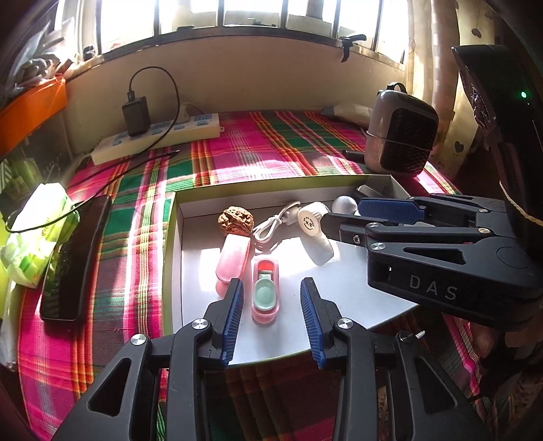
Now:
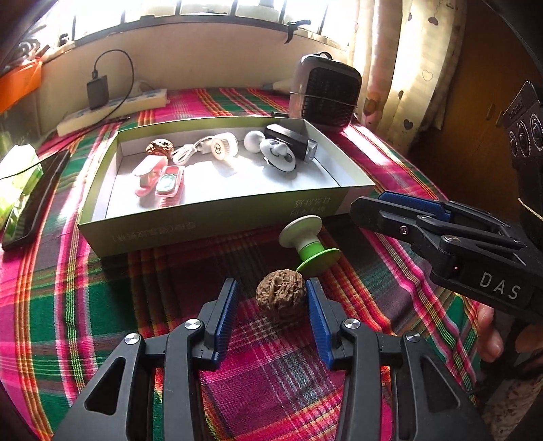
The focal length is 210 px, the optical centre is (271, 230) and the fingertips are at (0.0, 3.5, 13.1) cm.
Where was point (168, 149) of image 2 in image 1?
[249, 225]
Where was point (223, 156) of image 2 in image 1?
[315, 232]
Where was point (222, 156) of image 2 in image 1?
[314, 232]
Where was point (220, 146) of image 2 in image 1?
[312, 221]
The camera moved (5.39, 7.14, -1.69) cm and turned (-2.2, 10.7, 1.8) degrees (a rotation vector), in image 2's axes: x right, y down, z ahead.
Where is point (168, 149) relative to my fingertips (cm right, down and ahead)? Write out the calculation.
Same point in image 1: (249, 225)
Lens distortion: too large to triangulate
Estimated depth ~ 18.1 cm
Right of the camera ~ -10.3 cm
Down from the camera ~ -8.1 cm
Offset = (right, down, depth) - fingertips = (-10.3, -8.1, 18.1) - (0.0, 3.5, 13.1) = (-10.3, -11.6, 5.0) cm
Between the fingers? no
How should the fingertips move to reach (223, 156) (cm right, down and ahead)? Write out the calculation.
Same point in image 1: (315, 232)
Lens distortion: too large to triangulate
Estimated depth ~ 20.2 cm
Right of the camera ~ -5.0 cm
Down from the camera ~ -7.7 cm
Offset = (right, down, depth) - fingertips = (-5.0, -7.7, 20.2) - (0.0, 3.5, 13.1) = (-5.0, -11.2, 7.1) cm
Between the fingers? no
